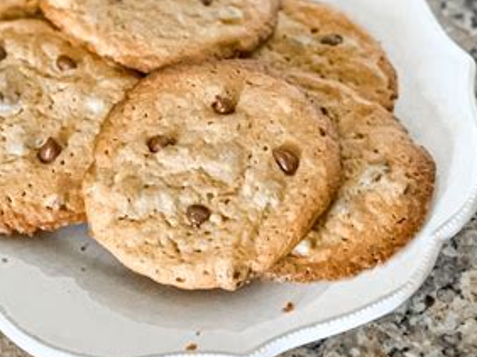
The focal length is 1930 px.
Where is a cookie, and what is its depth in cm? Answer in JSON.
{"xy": [208, 173], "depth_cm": 66.6}
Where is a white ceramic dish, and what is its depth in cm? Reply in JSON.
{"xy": [132, 307], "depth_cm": 65.3}
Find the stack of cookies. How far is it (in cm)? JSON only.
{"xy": [169, 120], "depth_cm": 67.7}
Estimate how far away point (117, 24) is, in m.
0.713
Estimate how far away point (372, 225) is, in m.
0.662
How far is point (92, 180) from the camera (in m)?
0.667
